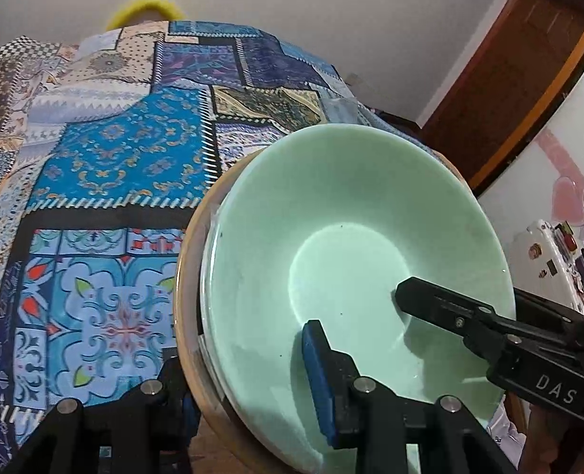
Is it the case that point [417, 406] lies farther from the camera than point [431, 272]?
No
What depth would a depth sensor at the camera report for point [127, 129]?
From where the picture was taken, point [127, 129] is about 31.0 centimeters away.
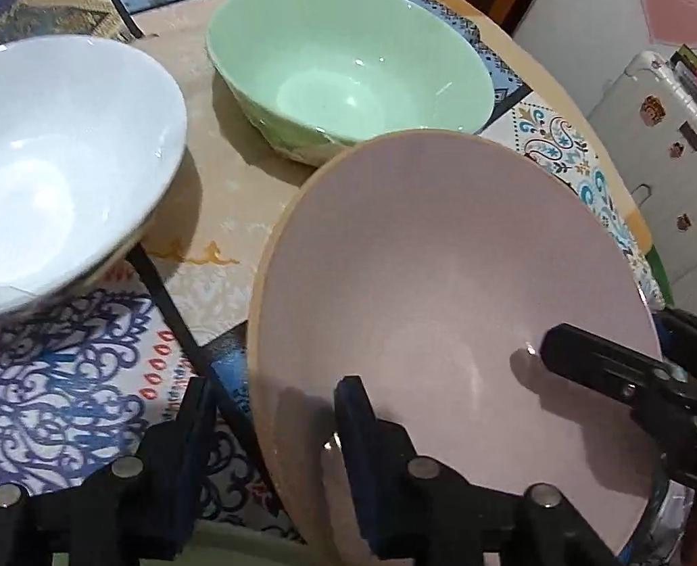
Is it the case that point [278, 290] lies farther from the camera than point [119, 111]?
No
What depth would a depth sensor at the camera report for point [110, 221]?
From where the picture was taken, point [110, 221] is about 13.9 centimeters away.
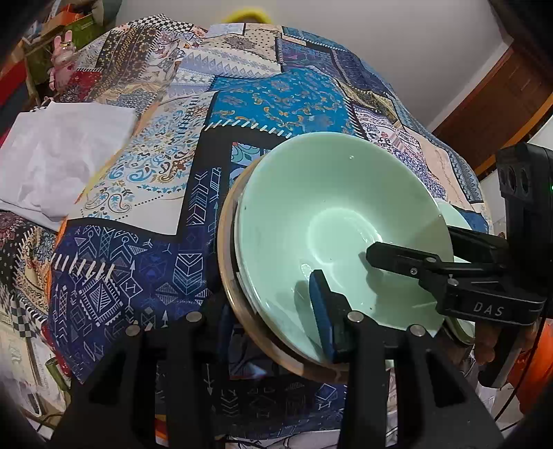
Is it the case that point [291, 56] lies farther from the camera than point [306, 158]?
Yes
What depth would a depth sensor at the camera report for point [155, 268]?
From where the picture was taken, point [155, 268] is about 11.7 centimeters away.
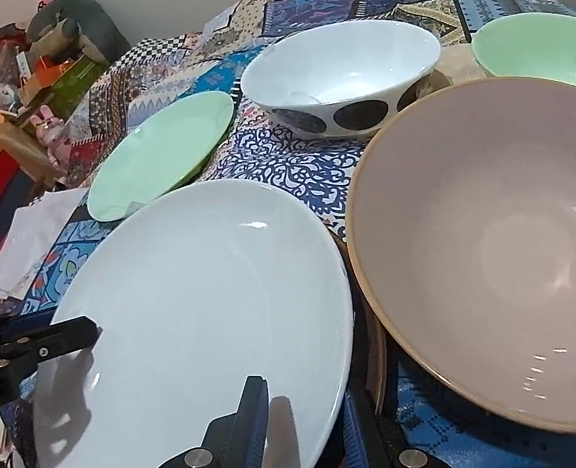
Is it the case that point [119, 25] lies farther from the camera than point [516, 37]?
Yes
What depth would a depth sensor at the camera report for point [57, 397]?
From where the picture was taken, point [57, 397] is about 16.7 centimeters away.
